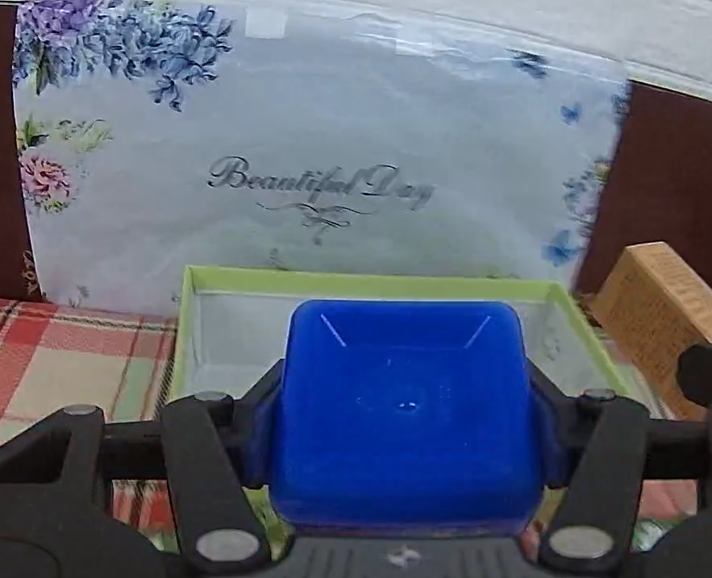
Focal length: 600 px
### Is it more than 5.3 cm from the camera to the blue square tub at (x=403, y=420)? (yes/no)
yes

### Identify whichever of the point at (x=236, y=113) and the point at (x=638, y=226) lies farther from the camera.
the point at (x=638, y=226)

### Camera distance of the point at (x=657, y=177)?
47.9 cm

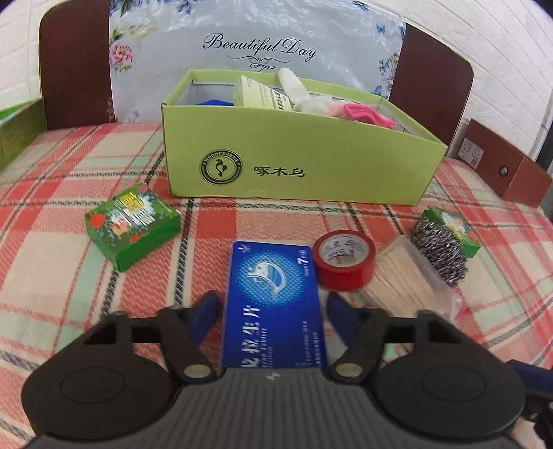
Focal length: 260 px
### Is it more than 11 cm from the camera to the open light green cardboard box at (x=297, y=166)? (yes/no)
yes

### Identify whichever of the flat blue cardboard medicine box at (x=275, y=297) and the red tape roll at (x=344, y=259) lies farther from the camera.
the red tape roll

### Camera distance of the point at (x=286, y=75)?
27.1 cm

